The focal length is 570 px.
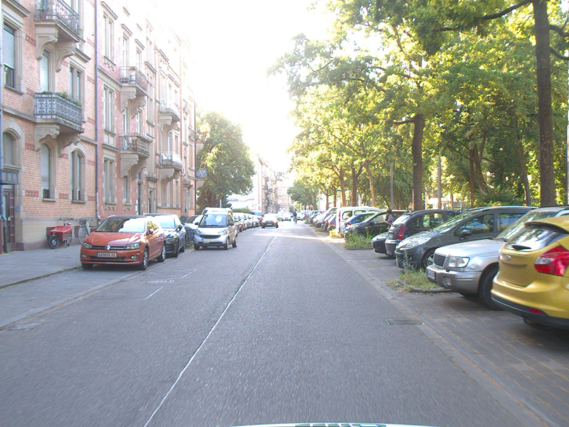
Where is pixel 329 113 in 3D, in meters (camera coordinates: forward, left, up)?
(36.27, -2.83, 6.02)

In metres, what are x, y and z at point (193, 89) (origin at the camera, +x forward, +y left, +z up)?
(57.07, 8.99, 11.69)

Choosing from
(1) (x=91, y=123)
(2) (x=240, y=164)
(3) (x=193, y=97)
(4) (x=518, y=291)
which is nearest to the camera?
(4) (x=518, y=291)

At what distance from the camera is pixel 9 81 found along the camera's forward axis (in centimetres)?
2109

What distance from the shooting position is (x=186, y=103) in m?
53.0

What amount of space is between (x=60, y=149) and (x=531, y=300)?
22086 millimetres

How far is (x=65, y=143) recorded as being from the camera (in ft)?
80.2

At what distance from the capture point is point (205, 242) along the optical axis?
2486cm

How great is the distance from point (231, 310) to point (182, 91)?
1737 inches

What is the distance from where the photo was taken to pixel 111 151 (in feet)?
103

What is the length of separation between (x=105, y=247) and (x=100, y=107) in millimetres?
15763

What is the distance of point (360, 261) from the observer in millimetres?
17936

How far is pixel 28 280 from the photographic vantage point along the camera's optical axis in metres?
13.2

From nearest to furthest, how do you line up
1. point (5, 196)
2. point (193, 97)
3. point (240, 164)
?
point (5, 196) < point (193, 97) < point (240, 164)

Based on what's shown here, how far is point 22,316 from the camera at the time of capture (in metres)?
9.24

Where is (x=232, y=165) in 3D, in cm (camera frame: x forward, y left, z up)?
(7682, 685, 603)

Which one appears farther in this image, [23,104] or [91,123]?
[91,123]

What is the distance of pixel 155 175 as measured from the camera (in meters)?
41.4

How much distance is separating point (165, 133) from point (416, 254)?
33894 millimetres

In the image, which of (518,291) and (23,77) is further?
(23,77)

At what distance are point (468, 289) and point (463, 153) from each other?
29611 mm

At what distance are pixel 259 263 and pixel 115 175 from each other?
17247 millimetres

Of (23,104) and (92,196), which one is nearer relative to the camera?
(23,104)
